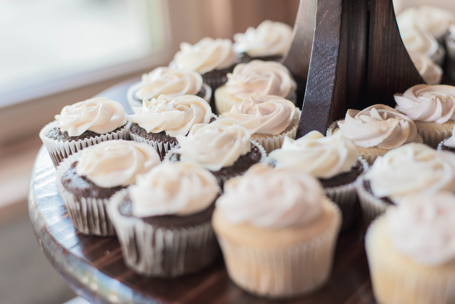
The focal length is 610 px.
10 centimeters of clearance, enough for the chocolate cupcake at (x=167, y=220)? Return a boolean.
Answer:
true
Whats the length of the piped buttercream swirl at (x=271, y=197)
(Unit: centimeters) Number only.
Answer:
5.7
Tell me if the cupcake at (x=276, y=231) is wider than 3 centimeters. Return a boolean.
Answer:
true
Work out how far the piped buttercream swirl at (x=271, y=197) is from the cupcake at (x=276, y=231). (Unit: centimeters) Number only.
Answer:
1.8
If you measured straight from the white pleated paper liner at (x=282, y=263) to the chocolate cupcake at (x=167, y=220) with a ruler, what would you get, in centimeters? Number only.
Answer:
6.9
